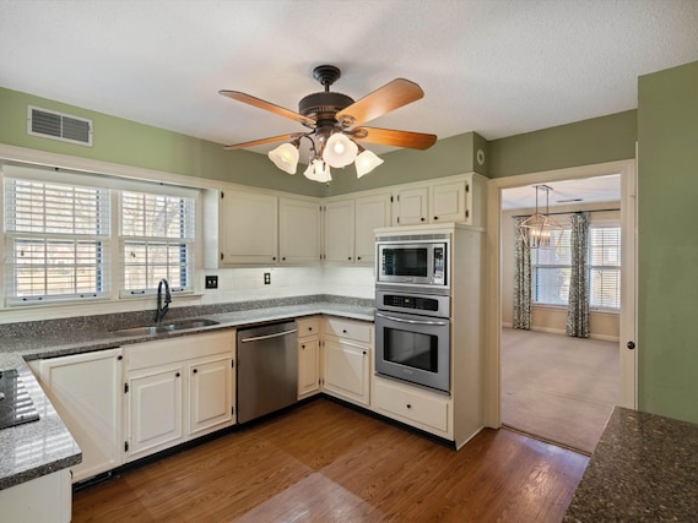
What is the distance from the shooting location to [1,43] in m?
1.74

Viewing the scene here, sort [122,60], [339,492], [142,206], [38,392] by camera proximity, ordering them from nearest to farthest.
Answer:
[38,392] → [122,60] → [339,492] → [142,206]

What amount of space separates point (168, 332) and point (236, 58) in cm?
186

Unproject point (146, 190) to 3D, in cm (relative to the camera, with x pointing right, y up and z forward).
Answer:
(-168, 59, 298)

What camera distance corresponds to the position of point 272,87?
2208mm

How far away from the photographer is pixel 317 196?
13.6 feet

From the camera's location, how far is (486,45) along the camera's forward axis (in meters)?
1.81

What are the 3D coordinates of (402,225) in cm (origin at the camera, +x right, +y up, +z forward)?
(50, 33, 338)

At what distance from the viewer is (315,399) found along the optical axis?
3.69m

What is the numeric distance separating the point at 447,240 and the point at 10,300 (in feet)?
9.93

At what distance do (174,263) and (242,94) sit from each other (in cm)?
212

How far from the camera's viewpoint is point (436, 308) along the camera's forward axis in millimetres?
2854

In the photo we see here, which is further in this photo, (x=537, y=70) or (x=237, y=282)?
(x=237, y=282)

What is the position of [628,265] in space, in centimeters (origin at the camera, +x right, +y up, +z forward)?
(188, -3, 250)

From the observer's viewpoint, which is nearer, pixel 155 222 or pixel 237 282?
pixel 155 222

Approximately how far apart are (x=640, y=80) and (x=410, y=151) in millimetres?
1705

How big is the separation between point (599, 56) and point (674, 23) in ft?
0.99

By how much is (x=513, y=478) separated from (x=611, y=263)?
5506 millimetres

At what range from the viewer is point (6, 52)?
181 centimetres

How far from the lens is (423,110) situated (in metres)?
2.59

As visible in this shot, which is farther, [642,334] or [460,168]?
[460,168]

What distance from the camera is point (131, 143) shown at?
8.99ft

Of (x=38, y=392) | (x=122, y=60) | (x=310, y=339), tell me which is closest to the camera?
(x=38, y=392)
